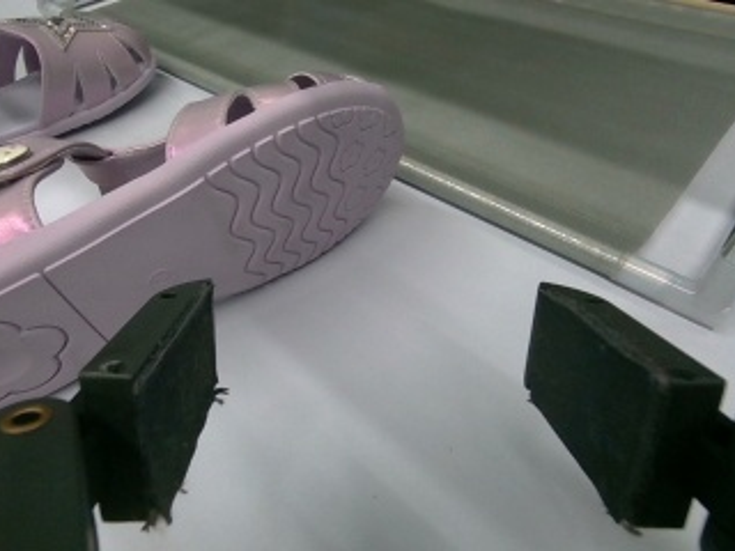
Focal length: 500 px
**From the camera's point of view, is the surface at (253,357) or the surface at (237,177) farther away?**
The surface at (253,357).

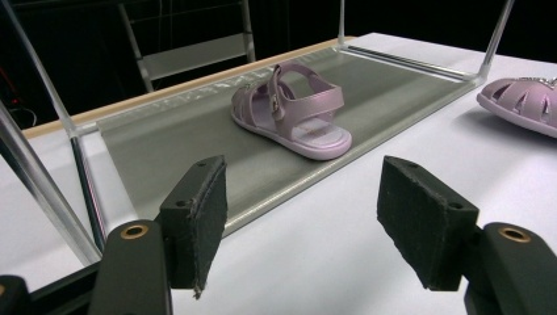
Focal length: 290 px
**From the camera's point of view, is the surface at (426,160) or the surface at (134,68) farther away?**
The surface at (134,68).

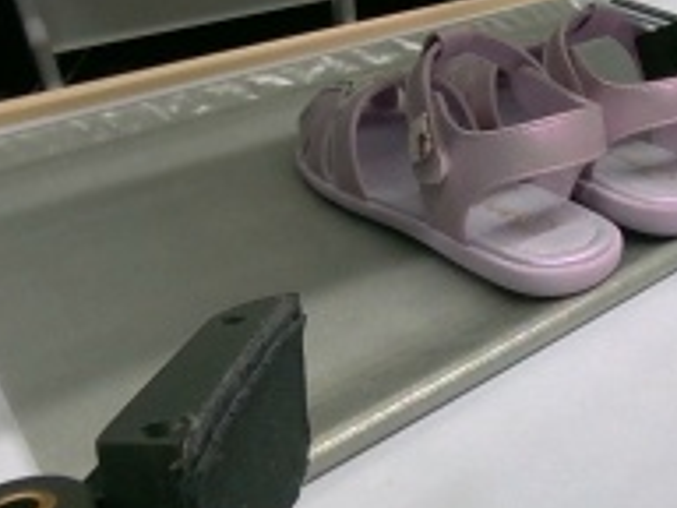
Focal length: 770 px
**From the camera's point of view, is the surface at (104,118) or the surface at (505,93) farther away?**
The surface at (104,118).

